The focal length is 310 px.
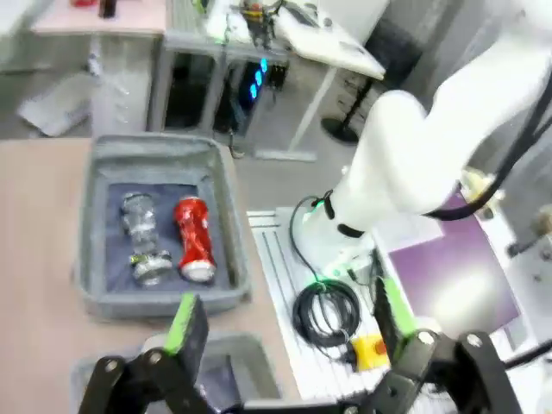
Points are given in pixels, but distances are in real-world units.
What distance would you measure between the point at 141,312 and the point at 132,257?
10.5 centimetres

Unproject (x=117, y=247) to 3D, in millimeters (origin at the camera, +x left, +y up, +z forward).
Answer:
(239, -53, 425)

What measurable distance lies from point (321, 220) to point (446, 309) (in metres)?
0.402

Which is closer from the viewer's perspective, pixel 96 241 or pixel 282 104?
pixel 96 241

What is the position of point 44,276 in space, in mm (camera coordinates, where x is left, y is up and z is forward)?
(334, -93, 355)

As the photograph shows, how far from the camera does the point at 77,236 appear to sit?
0.333m

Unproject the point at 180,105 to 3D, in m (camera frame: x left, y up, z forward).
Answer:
(0.603, 0.664, 1.819)

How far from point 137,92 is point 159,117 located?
197 millimetres

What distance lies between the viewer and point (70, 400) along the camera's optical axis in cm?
22.0

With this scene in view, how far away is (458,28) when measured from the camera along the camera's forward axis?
7.125 feet

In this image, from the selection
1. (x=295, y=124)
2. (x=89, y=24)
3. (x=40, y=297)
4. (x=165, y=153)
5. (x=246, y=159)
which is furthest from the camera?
(x=295, y=124)

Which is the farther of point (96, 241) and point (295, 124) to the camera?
point (295, 124)

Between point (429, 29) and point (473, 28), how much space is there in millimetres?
527

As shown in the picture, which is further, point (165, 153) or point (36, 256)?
point (165, 153)

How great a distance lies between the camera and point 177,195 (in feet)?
1.719

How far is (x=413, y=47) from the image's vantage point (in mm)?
2034

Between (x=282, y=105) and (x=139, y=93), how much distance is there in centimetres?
130.6

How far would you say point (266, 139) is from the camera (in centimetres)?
216.5

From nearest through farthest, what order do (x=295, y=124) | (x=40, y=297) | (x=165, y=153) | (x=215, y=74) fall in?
(x=40, y=297), (x=165, y=153), (x=215, y=74), (x=295, y=124)

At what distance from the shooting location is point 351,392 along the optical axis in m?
0.565

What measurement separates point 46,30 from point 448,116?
4.811 ft

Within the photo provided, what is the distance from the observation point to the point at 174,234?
479 millimetres

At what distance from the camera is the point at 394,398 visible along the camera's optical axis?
2.88 inches
